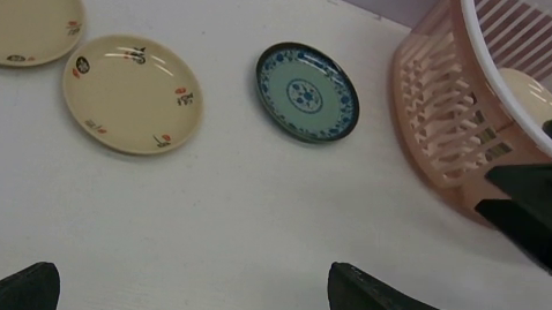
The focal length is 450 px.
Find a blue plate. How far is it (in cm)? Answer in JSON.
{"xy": [307, 95], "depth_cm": 57.5}
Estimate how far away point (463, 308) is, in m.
0.538
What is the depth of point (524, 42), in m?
0.660
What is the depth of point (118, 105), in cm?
47.3
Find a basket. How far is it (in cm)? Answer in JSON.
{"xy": [505, 15], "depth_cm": 62.8}
